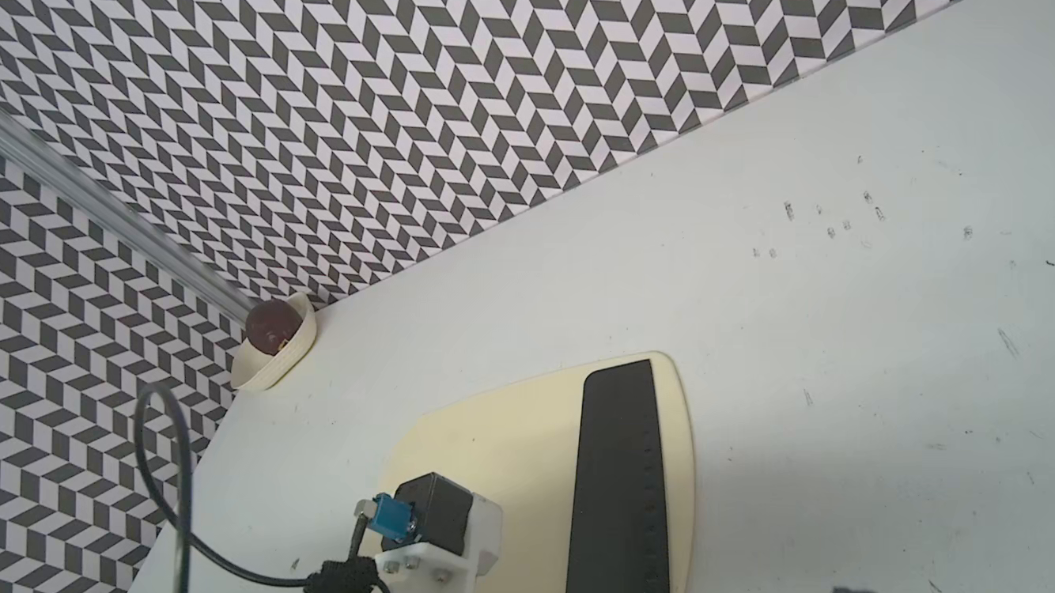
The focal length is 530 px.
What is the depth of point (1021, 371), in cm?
25.8
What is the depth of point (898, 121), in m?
0.389
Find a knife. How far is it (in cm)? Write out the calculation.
Position in the image: (621, 492)
Edge pixels: (572, 520), (667, 520)
Span in the image = 667 - 572 = 95 px
Actual span ~ 5.8 cm
Distance from the camera = focal length * actual span / span in the image = 530 * 5.8 / 95 = 32.4 cm
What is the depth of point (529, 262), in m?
0.539
